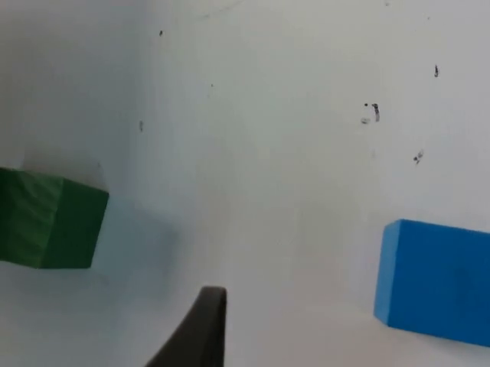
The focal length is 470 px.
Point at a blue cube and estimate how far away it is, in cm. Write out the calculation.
Location: (432, 290)
Opposite edges: (429, 334), (446, 226)
Size in the image = sqrt((446 - 429)^2 + (334 - 226)^2) = 109 px
Actual size: about 4.9 cm
Distance from the camera = focal length * actual size / size in the image = 470 * 4.9 / 109 = 21.1 cm
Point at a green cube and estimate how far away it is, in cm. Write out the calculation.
Location: (51, 214)
Opposite edges: (38, 267), (55, 176)
Size in the image = sqrt((55 - 38)^2 + (267 - 176)^2) = 93 px
Actual size: about 4.8 cm
Distance from the camera = focal length * actual size / size in the image = 470 * 4.8 / 93 = 24.3 cm
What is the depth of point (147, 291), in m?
0.28
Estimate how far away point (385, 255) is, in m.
0.25
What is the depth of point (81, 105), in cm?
31.5
